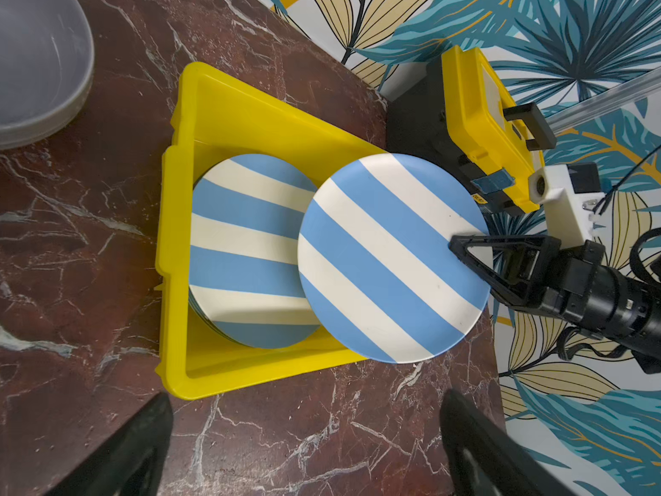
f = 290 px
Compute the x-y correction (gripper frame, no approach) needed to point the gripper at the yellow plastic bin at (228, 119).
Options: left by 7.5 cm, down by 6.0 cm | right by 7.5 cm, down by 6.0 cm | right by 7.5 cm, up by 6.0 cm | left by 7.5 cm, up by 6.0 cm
left by 7.5 cm, up by 6.0 cm

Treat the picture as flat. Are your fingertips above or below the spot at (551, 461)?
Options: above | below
above

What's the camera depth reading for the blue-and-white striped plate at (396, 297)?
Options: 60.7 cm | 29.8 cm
29.8 cm

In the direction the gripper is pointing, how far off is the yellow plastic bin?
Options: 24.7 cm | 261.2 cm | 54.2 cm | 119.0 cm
24.7 cm

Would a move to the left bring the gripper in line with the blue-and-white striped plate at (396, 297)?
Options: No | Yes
No

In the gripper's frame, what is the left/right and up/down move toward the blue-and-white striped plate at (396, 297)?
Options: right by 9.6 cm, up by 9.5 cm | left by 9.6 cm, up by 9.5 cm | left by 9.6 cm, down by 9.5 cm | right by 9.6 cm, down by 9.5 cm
right by 9.6 cm, down by 9.5 cm

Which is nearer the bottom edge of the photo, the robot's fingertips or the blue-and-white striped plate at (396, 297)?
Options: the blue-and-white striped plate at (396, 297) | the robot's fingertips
the robot's fingertips

